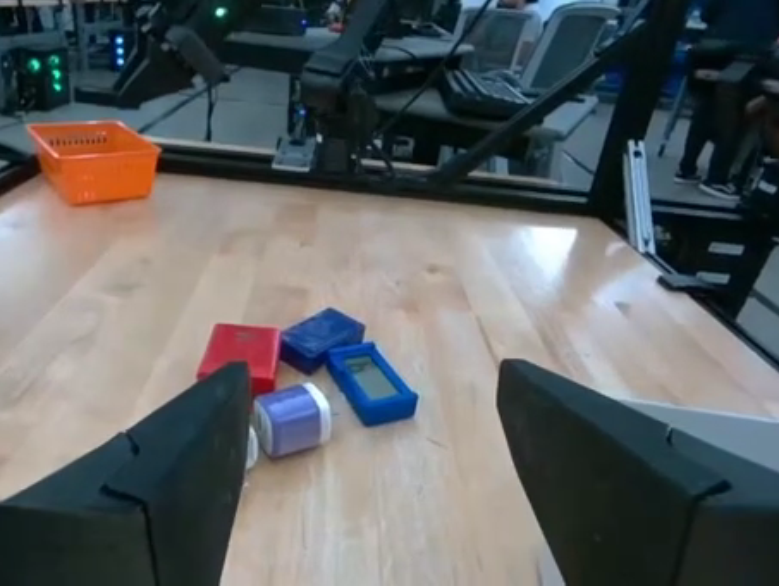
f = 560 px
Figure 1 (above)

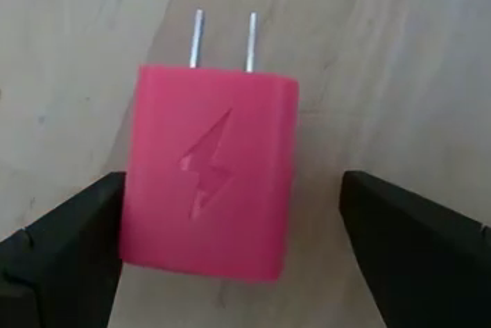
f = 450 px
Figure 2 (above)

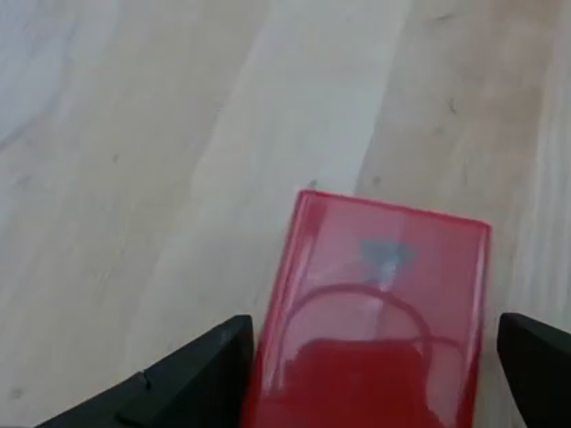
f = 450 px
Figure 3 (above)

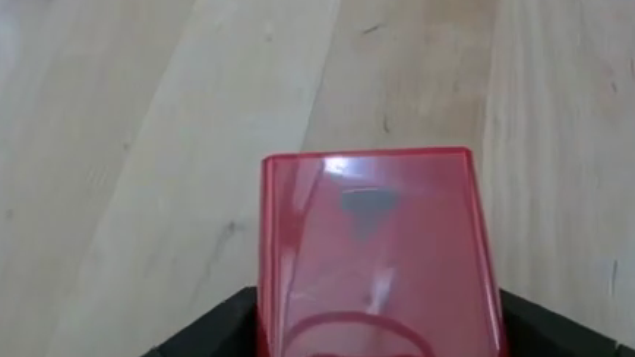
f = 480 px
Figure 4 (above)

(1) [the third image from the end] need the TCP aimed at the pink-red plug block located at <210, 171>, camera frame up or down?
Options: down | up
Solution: up
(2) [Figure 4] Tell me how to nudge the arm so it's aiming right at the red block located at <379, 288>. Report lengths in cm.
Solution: Right: 0.1 cm / up: 1.3 cm
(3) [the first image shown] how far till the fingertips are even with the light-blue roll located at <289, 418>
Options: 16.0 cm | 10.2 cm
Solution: 16.0 cm
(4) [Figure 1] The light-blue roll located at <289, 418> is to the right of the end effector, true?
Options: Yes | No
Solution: No
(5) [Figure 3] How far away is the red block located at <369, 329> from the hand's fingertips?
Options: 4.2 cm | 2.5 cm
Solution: 2.5 cm
